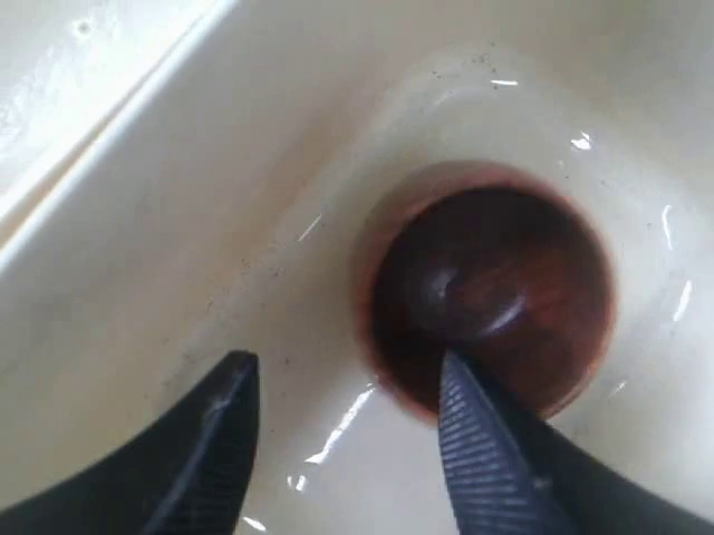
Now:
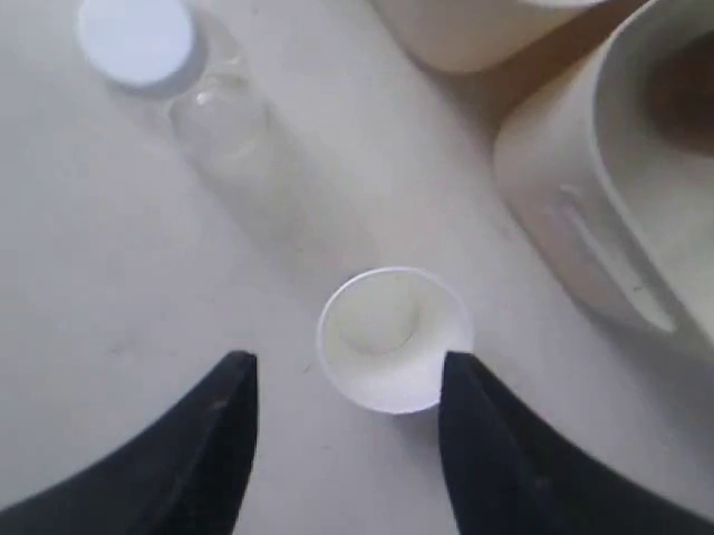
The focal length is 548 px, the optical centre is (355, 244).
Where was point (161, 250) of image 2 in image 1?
out of view
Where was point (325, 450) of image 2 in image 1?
out of view
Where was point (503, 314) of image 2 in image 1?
out of view
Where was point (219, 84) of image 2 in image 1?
out of view
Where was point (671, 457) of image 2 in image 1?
out of view
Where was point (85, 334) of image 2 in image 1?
out of view
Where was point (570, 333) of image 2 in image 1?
out of view
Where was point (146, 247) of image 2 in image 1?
out of view
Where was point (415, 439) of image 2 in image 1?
out of view
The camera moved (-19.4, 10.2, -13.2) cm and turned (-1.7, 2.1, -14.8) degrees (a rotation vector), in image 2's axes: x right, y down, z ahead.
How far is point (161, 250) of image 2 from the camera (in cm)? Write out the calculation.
Match in image 1: out of view, so can't triangulate
Depth ≈ 33.5 cm
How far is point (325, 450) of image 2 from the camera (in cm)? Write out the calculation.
Match in image 1: out of view, so can't triangulate
Depth ≈ 34.3 cm
